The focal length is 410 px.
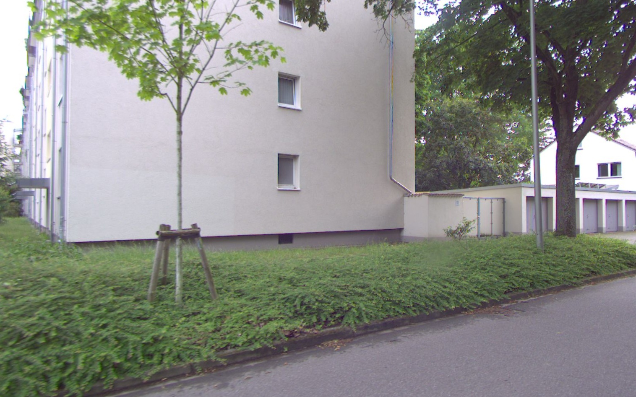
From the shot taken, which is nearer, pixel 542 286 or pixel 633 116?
pixel 542 286

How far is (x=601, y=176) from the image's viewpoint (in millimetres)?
38532

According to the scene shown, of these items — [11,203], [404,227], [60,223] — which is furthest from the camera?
[11,203]

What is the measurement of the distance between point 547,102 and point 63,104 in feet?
46.0

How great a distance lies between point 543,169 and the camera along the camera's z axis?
4288 cm

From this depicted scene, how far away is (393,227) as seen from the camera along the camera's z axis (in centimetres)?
1752

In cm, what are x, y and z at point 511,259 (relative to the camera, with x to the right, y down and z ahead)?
(370, 112, 782)

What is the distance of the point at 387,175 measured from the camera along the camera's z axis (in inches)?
671

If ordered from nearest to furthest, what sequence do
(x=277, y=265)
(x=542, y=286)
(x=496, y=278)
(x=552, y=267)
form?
(x=277, y=265), (x=496, y=278), (x=542, y=286), (x=552, y=267)

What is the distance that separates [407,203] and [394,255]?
10299 millimetres

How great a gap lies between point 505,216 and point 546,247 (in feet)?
35.4

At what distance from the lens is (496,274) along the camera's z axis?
23.9 feet

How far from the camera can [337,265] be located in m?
6.43

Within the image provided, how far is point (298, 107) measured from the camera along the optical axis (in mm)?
14452

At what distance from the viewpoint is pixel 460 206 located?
17729 millimetres

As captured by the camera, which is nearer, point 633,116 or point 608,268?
point 608,268

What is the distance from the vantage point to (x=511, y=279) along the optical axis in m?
7.35

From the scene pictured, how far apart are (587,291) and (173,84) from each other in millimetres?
7617

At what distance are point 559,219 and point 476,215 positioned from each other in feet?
23.0

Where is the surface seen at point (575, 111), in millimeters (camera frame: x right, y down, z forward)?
(8231, -2678, 13029)

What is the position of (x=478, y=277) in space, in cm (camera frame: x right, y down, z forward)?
(270, 128, 690)

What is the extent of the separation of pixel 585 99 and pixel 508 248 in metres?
7.61

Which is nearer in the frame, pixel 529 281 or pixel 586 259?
pixel 529 281
